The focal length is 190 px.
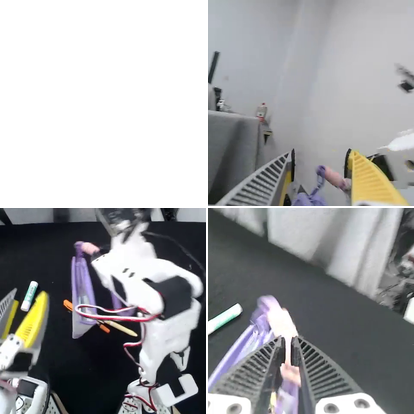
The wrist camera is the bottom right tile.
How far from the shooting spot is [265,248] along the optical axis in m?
0.54

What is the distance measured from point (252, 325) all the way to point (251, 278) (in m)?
0.13

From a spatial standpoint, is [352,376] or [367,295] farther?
[367,295]

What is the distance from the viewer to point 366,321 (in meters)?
0.47

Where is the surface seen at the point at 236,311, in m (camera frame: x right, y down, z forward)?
(-0.161, 0.001, 0.414)

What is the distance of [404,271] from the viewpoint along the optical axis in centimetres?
166.1

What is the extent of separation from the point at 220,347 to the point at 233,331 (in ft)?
0.13

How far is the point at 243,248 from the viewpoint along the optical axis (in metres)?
0.53

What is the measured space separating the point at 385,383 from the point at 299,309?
0.772 feet

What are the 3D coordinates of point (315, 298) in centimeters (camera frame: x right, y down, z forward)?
(1.2, -3.0, 47.5)

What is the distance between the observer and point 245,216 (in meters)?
0.55

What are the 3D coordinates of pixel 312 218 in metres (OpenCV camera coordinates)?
(0.004, -0.241, 0.507)

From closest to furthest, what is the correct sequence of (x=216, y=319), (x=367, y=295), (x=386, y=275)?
1. (x=216, y=319)
2. (x=367, y=295)
3. (x=386, y=275)

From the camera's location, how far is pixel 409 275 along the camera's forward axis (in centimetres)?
164.2

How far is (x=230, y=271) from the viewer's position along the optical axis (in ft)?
1.57

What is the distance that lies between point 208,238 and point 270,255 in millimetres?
175

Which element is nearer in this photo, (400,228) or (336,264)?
(336,264)

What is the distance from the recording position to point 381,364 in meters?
0.42

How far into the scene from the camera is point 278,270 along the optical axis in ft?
1.66

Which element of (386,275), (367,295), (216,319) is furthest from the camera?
(386,275)

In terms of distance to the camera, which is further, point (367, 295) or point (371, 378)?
point (367, 295)

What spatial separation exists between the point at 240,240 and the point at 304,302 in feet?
0.88

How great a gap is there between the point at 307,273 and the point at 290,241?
12.3 cm
